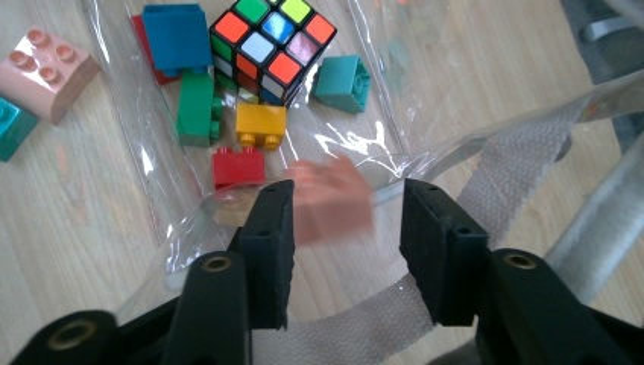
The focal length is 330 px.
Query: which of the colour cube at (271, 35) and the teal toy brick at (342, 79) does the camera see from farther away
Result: teal toy brick
